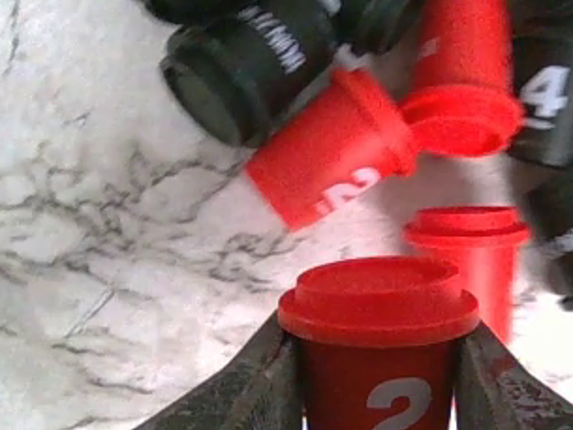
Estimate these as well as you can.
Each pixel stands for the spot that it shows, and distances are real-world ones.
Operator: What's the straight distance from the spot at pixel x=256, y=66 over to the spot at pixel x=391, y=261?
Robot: 0.072m
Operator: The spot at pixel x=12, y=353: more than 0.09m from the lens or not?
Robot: Yes
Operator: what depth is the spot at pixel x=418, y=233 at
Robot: 0.201m
